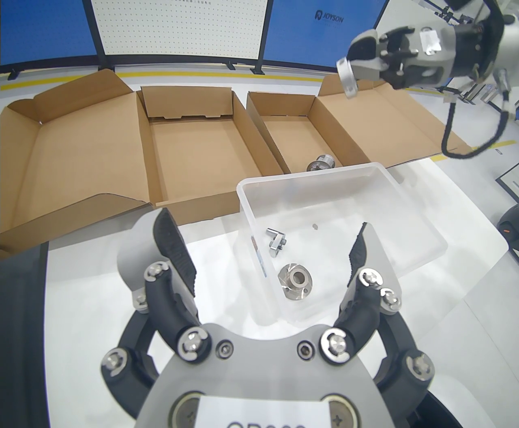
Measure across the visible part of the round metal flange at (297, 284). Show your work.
Actual size ~ 5.6 cm
Opposite edges: (289, 263), (303, 298)
Size in pixels = sqrt((303 - 289)**2 + (298 - 263)**2) = 38 px
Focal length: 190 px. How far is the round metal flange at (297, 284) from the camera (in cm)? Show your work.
Depth = focal length * actual size / size in pixels = 190 * 5.6 / 38 = 28.0 cm
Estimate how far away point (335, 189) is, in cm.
38.8
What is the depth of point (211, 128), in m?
0.480
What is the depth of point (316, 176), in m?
0.332
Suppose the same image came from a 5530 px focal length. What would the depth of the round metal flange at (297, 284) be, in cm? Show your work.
Depth = focal length * actual size / size in pixels = 5530 * 5.6 / 38 = 814.9 cm
